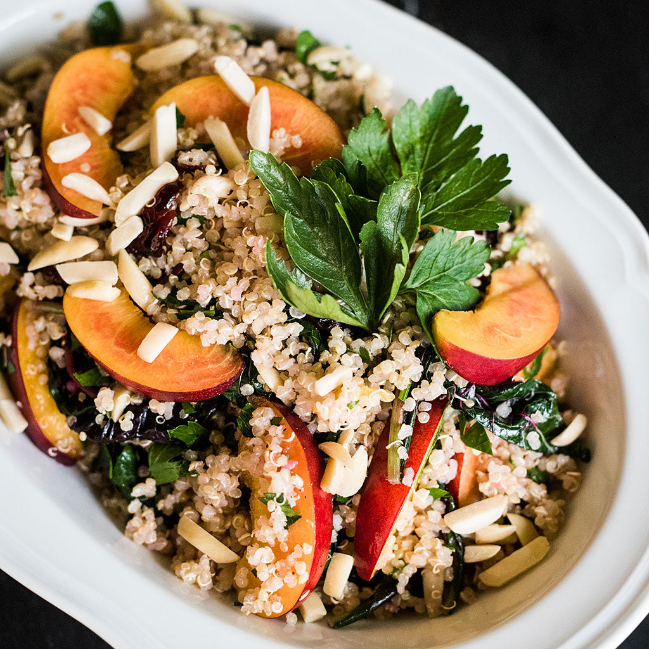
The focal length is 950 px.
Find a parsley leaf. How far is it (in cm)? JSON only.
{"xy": [390, 243], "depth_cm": 25.6}
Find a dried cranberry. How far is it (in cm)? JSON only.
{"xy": [157, 220], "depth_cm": 26.7}
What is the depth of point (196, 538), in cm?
26.9
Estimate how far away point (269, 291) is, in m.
0.256
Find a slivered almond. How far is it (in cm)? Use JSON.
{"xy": [63, 251], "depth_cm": 27.2}
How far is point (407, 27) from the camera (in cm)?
30.5
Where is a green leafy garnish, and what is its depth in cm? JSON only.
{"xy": [447, 275], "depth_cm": 26.3}
